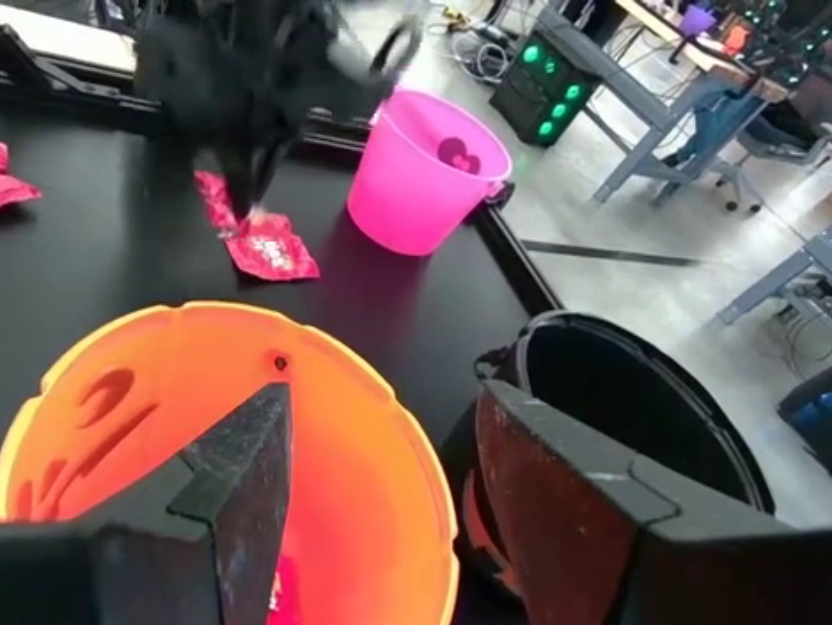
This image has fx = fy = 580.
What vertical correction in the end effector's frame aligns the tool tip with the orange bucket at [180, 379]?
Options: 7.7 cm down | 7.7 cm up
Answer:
7.7 cm down
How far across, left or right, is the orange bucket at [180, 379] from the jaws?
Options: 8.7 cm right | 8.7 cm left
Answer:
8.7 cm left
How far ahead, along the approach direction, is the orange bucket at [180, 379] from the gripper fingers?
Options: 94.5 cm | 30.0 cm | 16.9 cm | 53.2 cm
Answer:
16.9 cm
